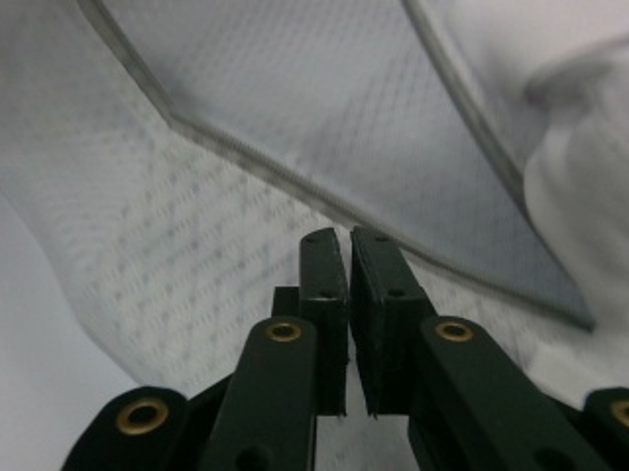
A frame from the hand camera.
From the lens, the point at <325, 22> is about 200 mm away.
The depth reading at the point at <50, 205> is 153 mm.
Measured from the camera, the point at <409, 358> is 78 mm away.
